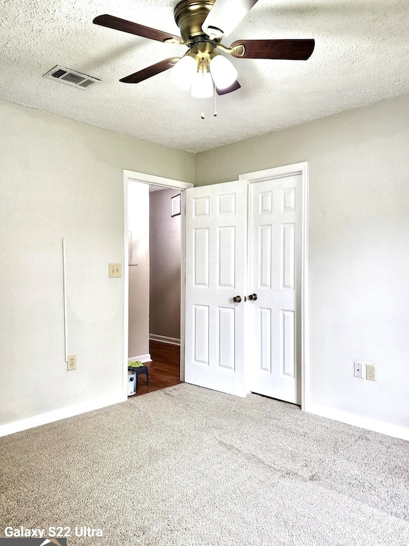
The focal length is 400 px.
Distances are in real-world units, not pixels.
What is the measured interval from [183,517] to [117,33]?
2.41 metres

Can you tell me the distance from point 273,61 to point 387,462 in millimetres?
2494

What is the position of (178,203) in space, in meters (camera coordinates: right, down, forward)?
(-0.41, -1.10, 6.22)

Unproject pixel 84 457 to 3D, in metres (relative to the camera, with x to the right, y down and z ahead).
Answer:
(-0.76, 1.16, 2.53)

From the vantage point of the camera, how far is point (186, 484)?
2.23 metres

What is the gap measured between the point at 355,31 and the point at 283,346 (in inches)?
96.1

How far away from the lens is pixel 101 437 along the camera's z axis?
2.84 metres

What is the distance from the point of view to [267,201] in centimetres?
364

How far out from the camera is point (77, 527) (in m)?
1.86

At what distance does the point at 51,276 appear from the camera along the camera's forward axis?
3.09 m

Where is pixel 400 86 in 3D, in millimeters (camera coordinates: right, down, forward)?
(1309, -1240, 2618)

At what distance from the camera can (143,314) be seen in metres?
5.10

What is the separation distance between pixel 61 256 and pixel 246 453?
199cm

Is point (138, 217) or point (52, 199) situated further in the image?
point (138, 217)

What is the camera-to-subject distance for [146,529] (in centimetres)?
186

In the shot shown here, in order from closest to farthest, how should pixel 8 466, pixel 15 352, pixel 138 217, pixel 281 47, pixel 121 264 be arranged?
1. pixel 281 47
2. pixel 8 466
3. pixel 15 352
4. pixel 121 264
5. pixel 138 217

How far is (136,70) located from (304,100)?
1209 mm

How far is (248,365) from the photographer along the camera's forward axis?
3.72 metres

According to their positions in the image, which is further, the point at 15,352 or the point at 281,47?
the point at 15,352

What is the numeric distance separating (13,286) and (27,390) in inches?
30.9

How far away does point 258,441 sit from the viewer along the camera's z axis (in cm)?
276

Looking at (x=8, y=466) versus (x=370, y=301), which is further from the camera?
(x=370, y=301)

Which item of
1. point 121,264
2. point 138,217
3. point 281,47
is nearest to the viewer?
point 281,47
